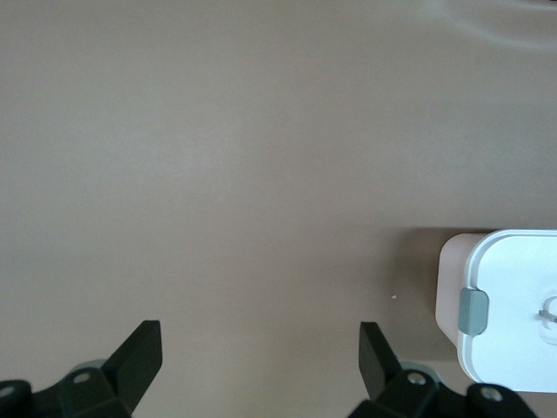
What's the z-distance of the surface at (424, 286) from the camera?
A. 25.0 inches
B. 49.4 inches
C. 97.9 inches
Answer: A
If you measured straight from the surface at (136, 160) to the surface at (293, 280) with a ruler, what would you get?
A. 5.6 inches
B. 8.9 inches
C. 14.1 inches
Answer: C
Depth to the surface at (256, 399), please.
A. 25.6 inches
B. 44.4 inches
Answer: A
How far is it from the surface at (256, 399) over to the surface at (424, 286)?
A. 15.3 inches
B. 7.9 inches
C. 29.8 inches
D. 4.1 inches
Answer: A
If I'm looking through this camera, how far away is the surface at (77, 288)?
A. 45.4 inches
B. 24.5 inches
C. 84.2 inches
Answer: B
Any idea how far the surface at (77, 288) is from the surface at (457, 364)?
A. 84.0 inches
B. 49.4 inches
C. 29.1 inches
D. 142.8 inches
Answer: C
